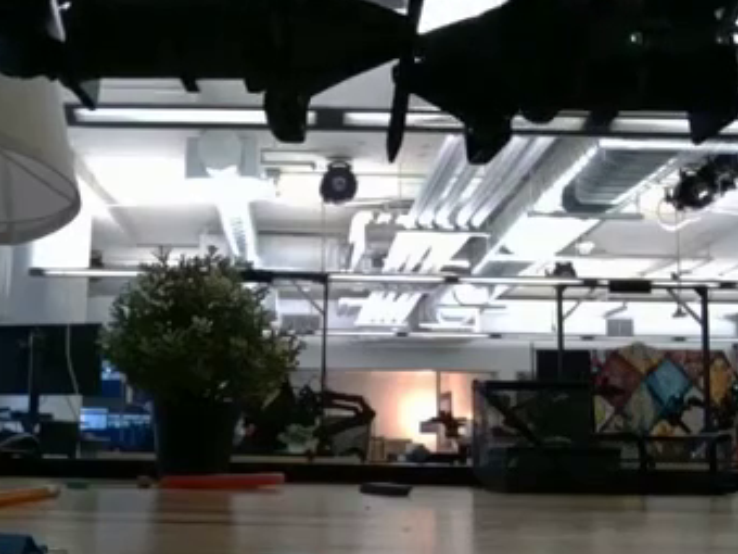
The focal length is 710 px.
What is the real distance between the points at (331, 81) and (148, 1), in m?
0.119
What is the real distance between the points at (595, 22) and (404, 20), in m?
0.116
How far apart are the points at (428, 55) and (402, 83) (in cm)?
3.3
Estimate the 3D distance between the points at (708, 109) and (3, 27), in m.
0.438
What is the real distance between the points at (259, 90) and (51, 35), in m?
0.134
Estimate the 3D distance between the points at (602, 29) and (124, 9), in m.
0.267
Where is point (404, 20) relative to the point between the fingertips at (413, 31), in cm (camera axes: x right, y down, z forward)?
-0.6, -0.4, -0.5
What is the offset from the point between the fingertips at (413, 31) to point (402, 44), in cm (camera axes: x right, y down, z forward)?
-0.6, 0.8, 0.1
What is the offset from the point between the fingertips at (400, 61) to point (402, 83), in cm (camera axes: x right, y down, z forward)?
0.3, 0.8, 1.2
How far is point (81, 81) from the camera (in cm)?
43.8
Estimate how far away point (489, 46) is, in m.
0.409
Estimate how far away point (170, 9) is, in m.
0.418
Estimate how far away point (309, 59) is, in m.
0.420
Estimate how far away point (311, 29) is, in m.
0.421
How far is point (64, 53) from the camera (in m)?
0.434
